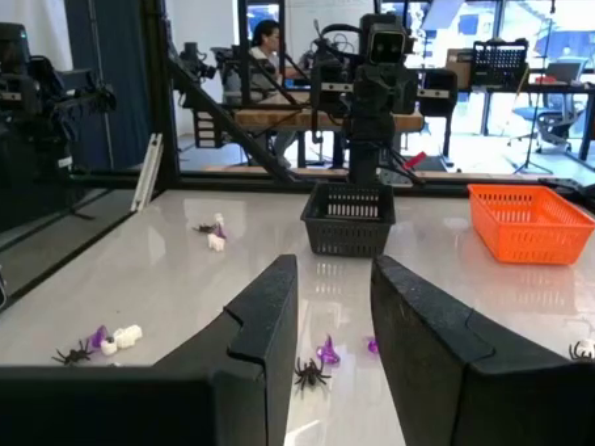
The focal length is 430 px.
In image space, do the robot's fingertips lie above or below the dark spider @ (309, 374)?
above
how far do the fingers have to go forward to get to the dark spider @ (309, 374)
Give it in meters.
0.163 meters
